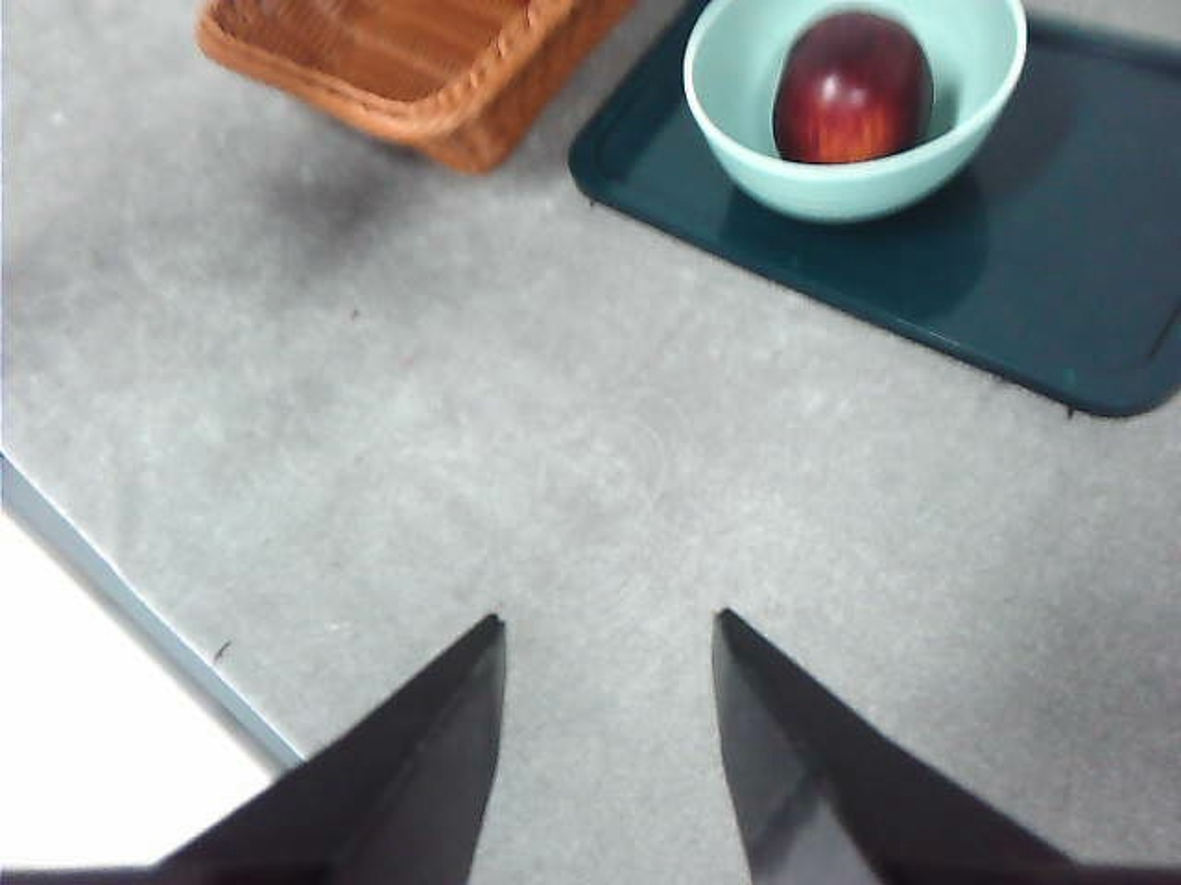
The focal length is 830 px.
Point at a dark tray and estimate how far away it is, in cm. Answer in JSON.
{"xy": [1034, 277], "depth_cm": 30.8}
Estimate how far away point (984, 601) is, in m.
0.270
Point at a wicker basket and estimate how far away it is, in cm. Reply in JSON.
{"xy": [416, 56], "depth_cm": 44.5}
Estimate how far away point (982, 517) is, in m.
0.281
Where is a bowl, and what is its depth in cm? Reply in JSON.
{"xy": [739, 111], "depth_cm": 34.3}
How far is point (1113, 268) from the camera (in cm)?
30.2
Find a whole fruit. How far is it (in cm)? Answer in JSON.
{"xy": [849, 87], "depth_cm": 30.1}
